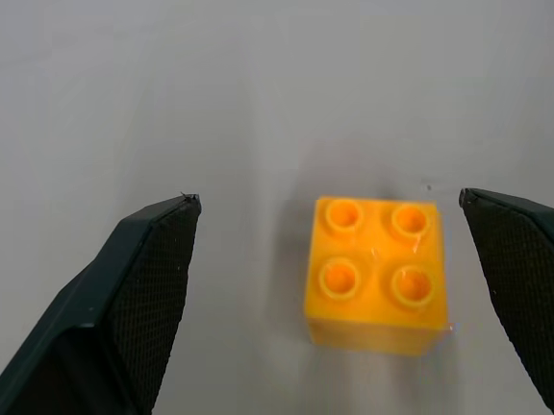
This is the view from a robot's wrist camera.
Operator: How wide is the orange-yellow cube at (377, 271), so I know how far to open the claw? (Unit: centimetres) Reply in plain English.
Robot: The orange-yellow cube at (377, 271) is approximately 3.5 cm in width.
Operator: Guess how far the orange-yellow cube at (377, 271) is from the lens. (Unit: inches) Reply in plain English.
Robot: The estimated depth of the orange-yellow cube at (377, 271) from the camera is 3.8 in.
